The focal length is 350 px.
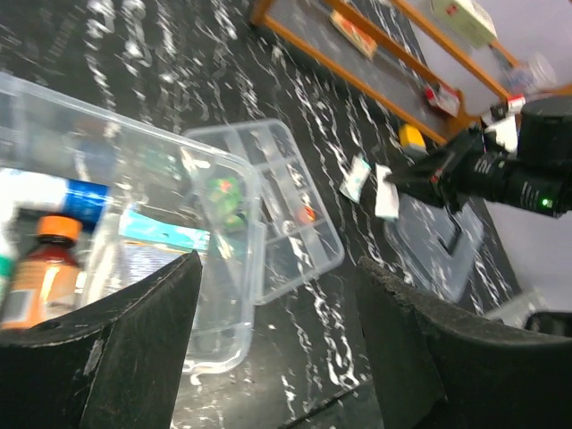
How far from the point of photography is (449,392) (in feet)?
0.21

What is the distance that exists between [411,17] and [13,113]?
0.49 meters

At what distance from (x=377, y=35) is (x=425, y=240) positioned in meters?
0.41

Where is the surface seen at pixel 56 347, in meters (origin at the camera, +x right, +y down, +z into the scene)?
(-0.035, 0.020, 0.054)

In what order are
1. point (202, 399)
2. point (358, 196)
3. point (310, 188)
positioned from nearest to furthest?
point (202, 399) → point (310, 188) → point (358, 196)

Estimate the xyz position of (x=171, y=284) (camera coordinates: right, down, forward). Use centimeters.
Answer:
(-3.4, 2.1, 11.0)

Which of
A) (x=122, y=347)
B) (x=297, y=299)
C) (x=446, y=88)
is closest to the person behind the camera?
(x=122, y=347)

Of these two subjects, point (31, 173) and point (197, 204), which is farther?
point (197, 204)

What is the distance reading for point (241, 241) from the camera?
0.28 meters

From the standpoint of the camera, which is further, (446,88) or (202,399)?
(446,88)

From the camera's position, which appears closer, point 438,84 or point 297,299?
point 297,299

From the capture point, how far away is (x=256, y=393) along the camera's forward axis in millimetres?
355

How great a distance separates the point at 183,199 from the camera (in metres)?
0.37

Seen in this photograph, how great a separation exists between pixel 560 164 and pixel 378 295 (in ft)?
1.12

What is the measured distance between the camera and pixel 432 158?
1.517 feet

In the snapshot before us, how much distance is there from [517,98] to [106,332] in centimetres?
70.3

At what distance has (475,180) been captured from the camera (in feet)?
1.34

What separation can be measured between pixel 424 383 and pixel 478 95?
0.84 metres

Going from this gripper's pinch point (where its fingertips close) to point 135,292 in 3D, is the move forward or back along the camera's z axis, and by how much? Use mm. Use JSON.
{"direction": "back", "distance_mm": 51}

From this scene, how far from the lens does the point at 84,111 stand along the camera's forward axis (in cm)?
23.2

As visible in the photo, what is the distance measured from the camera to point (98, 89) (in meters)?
0.37

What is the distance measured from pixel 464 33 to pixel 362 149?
235 millimetres

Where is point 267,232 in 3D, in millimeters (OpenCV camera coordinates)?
(-14, 19, 425)

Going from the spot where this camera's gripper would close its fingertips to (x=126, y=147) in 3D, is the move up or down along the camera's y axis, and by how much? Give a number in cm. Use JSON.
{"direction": "up", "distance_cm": 7.4}

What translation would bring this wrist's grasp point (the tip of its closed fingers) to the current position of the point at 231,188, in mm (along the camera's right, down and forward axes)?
(-39, -44, 154)

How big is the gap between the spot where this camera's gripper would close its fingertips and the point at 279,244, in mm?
280

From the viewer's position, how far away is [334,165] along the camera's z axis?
53.0 centimetres
